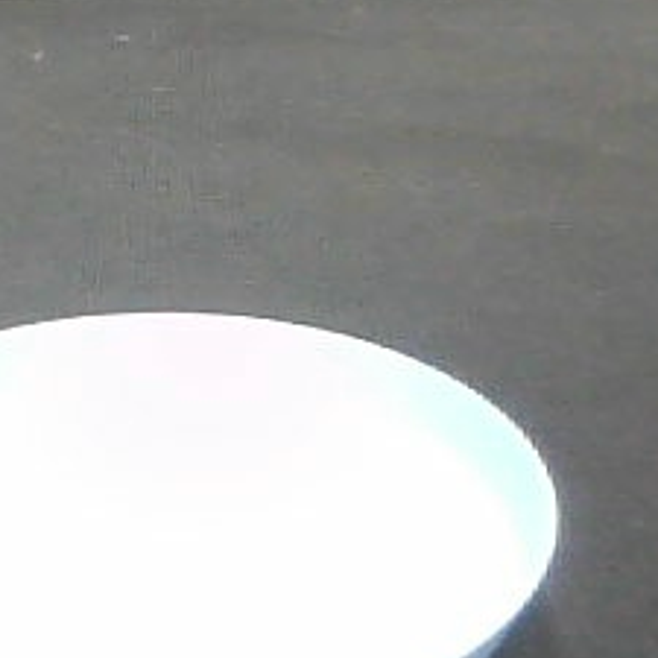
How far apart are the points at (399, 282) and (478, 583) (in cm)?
20.1
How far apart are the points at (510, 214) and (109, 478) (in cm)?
25.8
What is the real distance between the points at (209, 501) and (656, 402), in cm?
14.6
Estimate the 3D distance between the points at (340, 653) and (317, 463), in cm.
8.2
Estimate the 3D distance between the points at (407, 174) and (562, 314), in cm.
15.8
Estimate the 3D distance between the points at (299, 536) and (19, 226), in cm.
25.4
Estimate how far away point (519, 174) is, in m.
0.612
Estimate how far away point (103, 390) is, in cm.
41.6
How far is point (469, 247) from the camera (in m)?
0.529
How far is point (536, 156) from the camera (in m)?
0.632
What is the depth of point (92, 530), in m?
0.344
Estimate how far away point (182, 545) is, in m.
0.339
